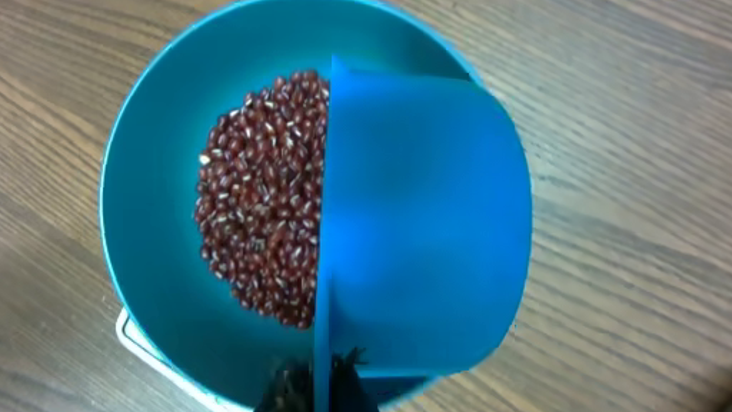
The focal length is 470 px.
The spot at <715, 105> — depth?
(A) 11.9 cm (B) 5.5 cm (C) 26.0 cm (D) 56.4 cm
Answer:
C
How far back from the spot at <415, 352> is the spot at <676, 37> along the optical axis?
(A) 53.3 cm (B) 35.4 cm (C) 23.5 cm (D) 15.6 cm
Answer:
D
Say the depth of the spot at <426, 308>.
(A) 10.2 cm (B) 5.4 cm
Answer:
A
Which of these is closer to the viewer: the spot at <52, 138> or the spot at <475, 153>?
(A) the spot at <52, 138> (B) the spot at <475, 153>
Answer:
B
